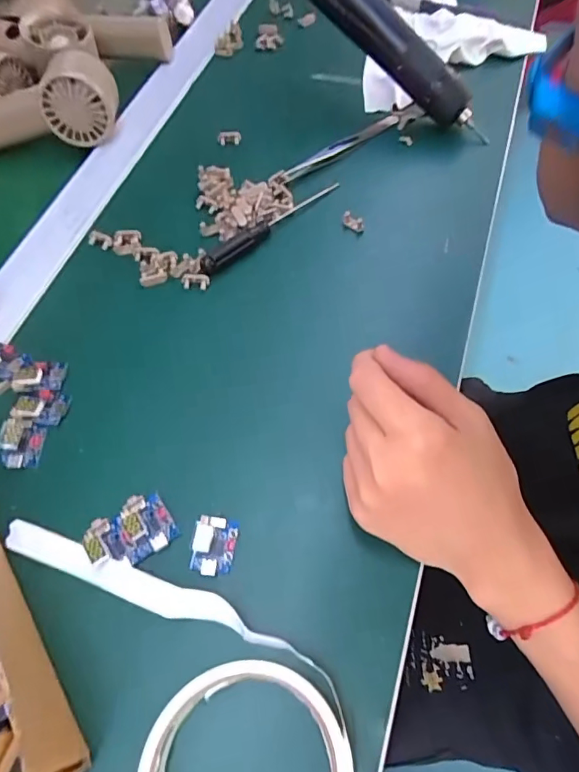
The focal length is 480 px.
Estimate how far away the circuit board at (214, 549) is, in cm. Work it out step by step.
Edge pixels: (220, 516), (206, 577)
Actual size: about 3.4 cm
Size in pixels = sqrt((220 - 206)^2 + (577 - 516)^2) = 63 px
Distance = focal length * actual size / size in pixels = 480 * 3.4 / 63 = 25.9 cm
